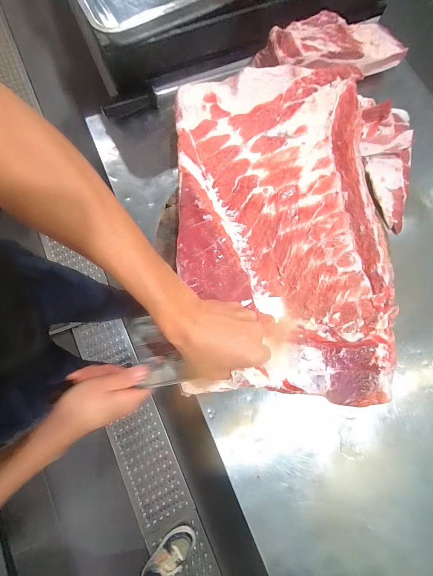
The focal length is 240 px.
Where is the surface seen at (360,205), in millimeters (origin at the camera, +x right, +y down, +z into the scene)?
(226, -130, 375)

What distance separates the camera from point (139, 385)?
1.053ft

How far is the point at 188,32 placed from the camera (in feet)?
1.57

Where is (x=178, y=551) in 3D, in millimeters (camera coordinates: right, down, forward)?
(-153, 1066, 965)

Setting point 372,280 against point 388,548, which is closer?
point 372,280

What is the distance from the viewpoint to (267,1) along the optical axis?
490 mm

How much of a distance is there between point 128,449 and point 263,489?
36.28 inches

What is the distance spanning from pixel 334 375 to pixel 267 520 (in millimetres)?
296

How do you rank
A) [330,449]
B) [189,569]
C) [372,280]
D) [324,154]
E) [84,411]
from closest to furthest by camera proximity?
[84,411], [372,280], [324,154], [330,449], [189,569]

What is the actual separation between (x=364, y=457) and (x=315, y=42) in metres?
0.82

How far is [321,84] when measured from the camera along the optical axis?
1.349ft

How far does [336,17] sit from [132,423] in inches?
59.38

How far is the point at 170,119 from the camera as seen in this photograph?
1.787 ft

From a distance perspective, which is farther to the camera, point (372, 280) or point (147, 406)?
point (147, 406)

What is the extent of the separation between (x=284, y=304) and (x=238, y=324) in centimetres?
14.3

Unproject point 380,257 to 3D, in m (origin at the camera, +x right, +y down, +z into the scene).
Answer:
(0.247, -0.047, 0.359)

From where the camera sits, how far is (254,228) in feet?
1.22

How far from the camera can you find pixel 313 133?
0.40 metres

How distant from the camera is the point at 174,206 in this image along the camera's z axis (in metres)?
0.43

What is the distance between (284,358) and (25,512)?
60.26 inches

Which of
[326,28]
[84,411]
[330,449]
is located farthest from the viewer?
[326,28]

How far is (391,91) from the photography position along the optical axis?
59.7 centimetres

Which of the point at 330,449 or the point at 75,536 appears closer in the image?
the point at 330,449
